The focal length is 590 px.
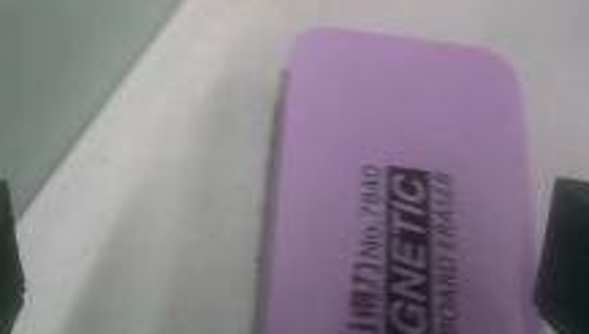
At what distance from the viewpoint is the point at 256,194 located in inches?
5.67

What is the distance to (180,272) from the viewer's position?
133 mm

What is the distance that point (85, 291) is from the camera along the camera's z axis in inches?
5.00

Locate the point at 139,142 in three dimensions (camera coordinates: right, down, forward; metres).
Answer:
(-0.039, -0.006, 0.144)

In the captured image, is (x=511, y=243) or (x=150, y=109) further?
(x=150, y=109)

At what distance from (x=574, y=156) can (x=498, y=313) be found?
69 mm

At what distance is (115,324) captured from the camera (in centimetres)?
12.6

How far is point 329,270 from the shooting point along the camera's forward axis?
11.0 centimetres

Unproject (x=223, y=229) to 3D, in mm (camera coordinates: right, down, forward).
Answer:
(-17, 15, 139)

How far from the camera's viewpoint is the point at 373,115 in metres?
0.125

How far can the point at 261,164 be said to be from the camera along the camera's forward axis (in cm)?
14.7

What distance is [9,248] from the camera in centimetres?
8.0

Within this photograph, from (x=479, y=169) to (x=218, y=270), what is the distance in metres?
0.060

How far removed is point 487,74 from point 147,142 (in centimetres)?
8.0

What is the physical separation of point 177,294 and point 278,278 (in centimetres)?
3.4

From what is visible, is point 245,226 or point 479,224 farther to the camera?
point 245,226

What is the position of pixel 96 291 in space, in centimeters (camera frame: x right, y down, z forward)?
(-4.4, 2.8, 12.7)

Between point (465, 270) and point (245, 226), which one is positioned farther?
point (245, 226)

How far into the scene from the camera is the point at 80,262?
0.129 metres

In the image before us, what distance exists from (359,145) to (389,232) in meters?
0.019

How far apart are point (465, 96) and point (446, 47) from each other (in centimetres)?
1.2
